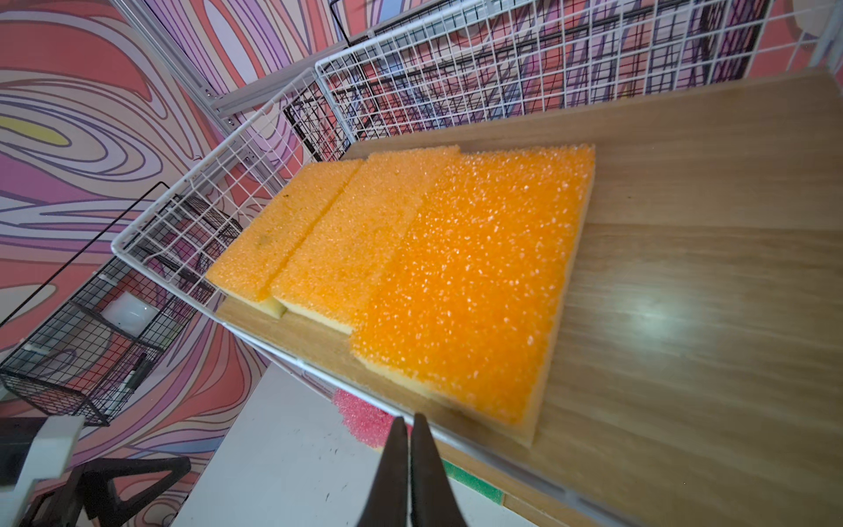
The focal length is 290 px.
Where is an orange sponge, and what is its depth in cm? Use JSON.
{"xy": [458, 328], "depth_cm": 10.3}
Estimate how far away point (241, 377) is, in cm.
76.4
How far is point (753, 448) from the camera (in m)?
0.07
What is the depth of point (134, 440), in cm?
60.0
